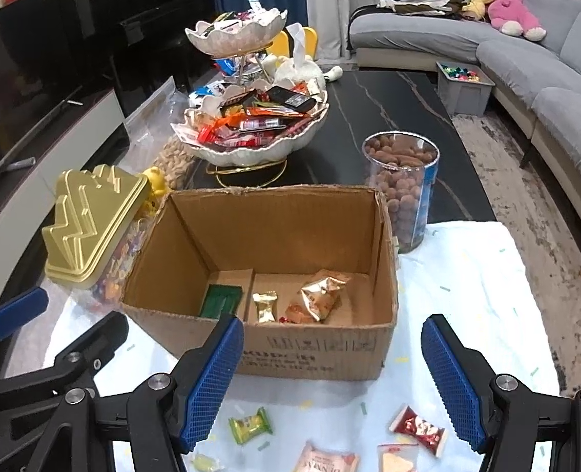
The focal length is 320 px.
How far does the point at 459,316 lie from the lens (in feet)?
1.113

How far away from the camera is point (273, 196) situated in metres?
0.317

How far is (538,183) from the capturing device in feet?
3.299

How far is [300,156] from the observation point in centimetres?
61.5

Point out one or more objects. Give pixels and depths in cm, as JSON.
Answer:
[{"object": "white-and-red packet", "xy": [397, 468], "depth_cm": 23.4}, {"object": "cream packet", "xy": [323, 468], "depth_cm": 23.5}]

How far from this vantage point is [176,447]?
64 millimetres

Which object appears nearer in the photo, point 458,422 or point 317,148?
point 458,422

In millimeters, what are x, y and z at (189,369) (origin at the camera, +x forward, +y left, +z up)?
(86, 31, -40)

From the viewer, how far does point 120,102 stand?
1468 millimetres

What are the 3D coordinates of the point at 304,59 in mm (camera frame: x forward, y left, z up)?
(711, -24, 444)

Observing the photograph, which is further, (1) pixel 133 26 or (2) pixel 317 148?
(1) pixel 133 26

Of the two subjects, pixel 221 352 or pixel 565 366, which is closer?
pixel 221 352

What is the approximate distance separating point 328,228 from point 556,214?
110.5cm

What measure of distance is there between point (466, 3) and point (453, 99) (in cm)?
100.9

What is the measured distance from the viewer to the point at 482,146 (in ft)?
3.981

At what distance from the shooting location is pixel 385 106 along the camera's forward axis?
2.368 feet

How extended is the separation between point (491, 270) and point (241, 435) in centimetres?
37.5

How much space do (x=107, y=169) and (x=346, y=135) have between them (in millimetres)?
474
